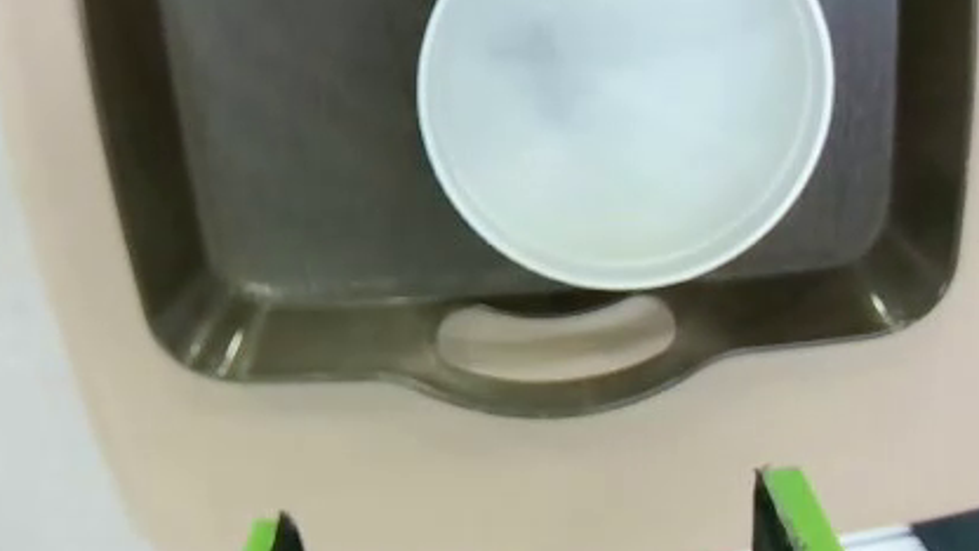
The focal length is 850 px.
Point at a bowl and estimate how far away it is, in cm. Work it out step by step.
Position in the image: (627, 83)
Edges: (417, 85), (834, 85)
Size in pixels = 834 - 417 = 417 px
Physical size ≈ 13.7 cm
Distance from the camera = focal length · physical size / size in pixels = 850 · 13.7 / 417 = 27.9 cm
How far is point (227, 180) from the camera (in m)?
0.287
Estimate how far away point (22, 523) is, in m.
0.338
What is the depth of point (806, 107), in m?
0.273
